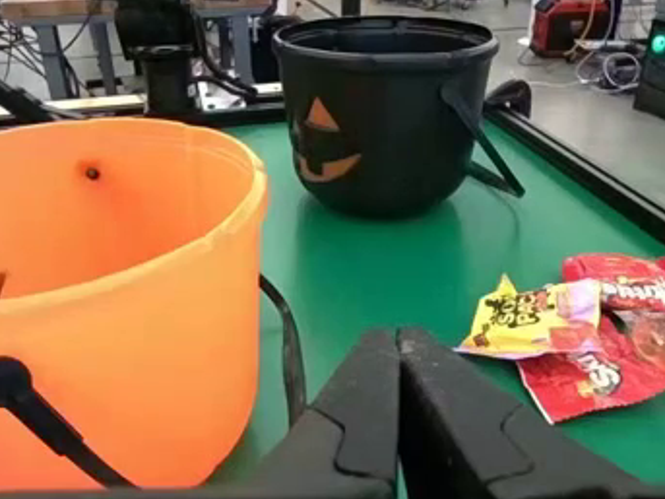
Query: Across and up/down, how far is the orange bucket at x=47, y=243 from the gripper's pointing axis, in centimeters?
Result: 16.1 centimeters left and 5.5 centimeters down
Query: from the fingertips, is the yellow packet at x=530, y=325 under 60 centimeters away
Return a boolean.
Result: true
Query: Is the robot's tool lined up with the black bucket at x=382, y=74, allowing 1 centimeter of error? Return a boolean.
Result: false
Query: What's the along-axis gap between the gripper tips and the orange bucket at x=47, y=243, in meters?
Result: 0.223 meters
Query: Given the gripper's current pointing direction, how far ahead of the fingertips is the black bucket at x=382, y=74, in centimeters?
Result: 36.3 centimeters
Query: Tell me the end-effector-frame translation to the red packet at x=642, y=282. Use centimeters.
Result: 19.0 centimeters right, 9.8 centimeters down and 27.2 centimeters forward
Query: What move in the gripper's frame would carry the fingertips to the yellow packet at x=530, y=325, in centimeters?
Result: 10.3 centimeters right, 10.2 centimeters down and 22.0 centimeters forward
